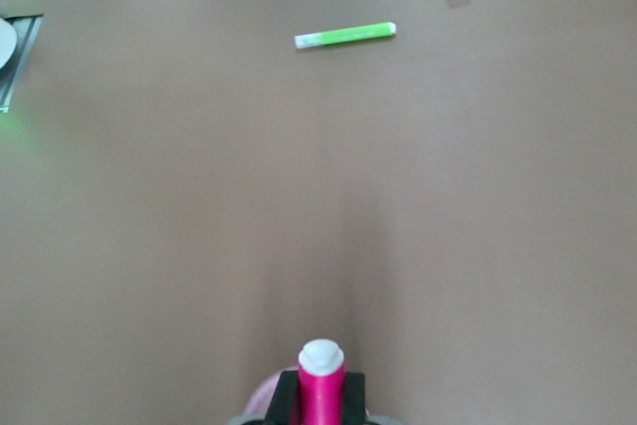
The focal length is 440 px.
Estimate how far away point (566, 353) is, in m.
0.389
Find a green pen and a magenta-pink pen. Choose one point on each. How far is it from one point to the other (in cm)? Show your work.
Green pen: pixel (381, 29), depth ~ 56.6 cm
Magenta-pink pen: pixel (321, 368), depth ~ 14.1 cm
Offset across the image ~ 32.0 cm
Depth offset = 56.6 - 14.1 = 42.5 cm
Straight-line distance = sqrt(offset across the image**2 + depth offset**2) = sqrt(32.0**2 + 42.5**2) = 53.2 cm
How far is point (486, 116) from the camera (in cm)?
50.1
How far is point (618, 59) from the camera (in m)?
0.509
